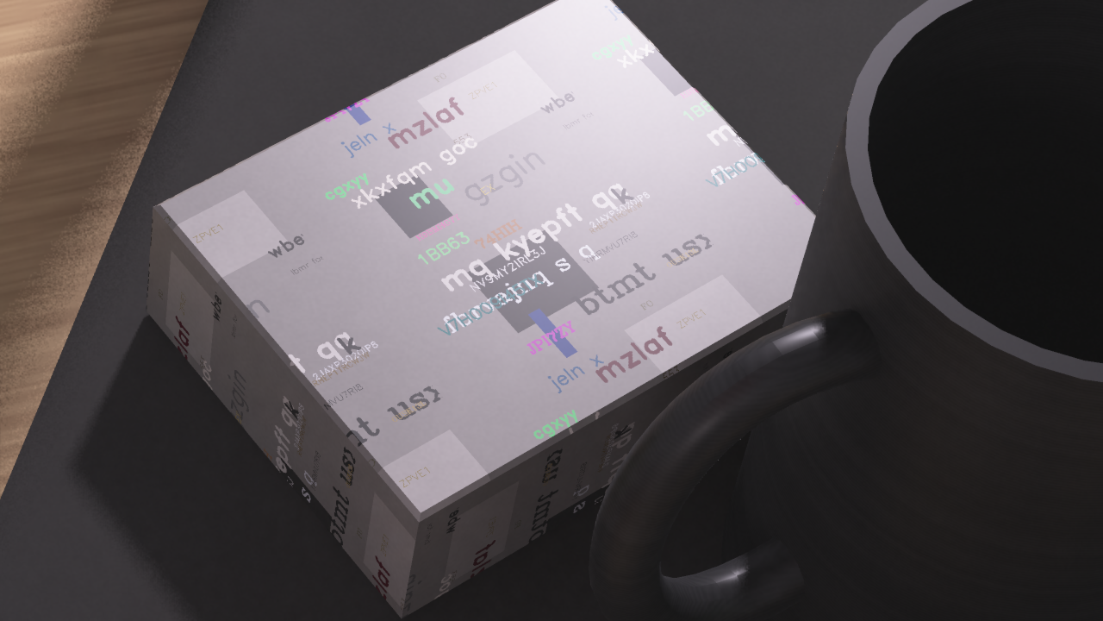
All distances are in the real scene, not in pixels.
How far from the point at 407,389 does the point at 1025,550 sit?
9.9 centimetres

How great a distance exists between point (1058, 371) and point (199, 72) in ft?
0.64

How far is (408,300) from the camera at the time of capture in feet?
1.86

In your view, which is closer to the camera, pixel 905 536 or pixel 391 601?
pixel 905 536

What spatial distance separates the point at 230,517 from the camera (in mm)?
573

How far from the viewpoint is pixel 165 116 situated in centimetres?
61.7

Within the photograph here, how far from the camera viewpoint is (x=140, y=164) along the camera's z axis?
2.004 ft

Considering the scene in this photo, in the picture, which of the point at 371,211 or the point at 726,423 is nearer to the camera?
the point at 726,423

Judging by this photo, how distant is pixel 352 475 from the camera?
0.56 meters

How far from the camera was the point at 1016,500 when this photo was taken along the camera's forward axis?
1.656 ft

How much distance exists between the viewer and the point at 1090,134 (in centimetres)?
54.6

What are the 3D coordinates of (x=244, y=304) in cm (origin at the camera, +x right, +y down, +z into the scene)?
(-4.6, -0.1, 56.2)

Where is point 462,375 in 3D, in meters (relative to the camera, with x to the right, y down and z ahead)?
(-0.013, 0.010, 0.559)

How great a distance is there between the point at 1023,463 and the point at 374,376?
0.11 meters

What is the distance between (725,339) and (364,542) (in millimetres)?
63

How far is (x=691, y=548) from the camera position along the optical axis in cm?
58.1

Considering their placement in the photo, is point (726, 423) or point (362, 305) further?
point (362, 305)
